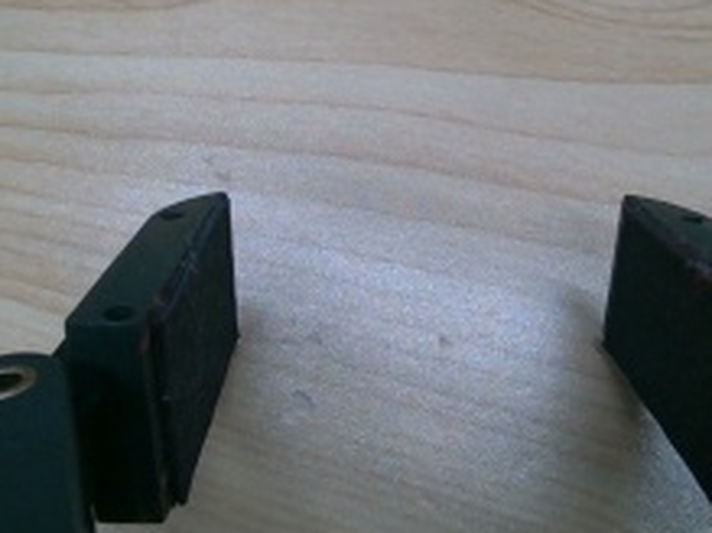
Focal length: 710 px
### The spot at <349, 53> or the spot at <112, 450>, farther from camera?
the spot at <349, 53>

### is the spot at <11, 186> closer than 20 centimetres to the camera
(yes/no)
yes

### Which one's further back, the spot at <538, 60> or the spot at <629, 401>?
the spot at <538, 60>

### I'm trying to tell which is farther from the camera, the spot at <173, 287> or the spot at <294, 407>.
the spot at <294, 407>

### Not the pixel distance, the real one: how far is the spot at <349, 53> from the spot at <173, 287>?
7.5 centimetres

